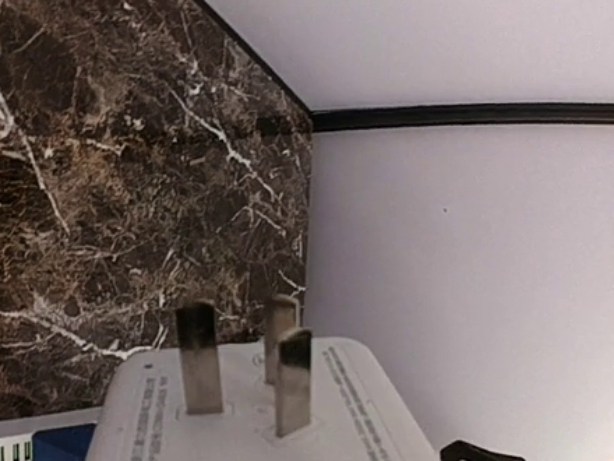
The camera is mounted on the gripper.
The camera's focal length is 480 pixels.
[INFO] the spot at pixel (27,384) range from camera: 28.1 centimeters.
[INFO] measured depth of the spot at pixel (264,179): 65.3 centimeters.
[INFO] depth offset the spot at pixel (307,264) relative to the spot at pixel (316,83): 12.9 centimeters.
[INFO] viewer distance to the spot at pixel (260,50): 64.9 centimeters.
